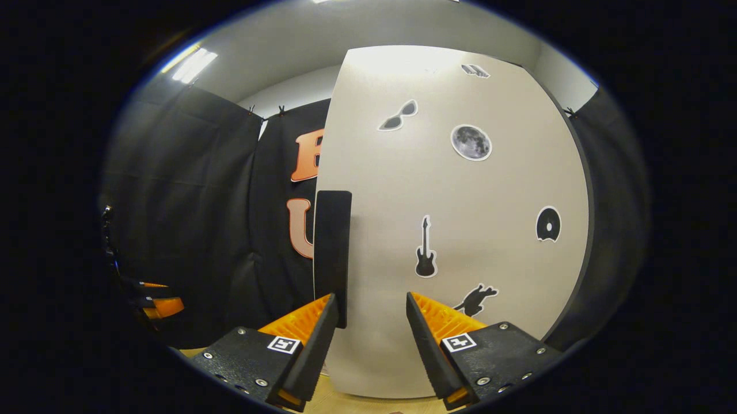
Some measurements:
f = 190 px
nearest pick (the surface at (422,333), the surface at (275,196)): surface at (422,333)
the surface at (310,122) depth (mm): 837
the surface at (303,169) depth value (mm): 778
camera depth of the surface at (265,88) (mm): 1374
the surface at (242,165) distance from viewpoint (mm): 813
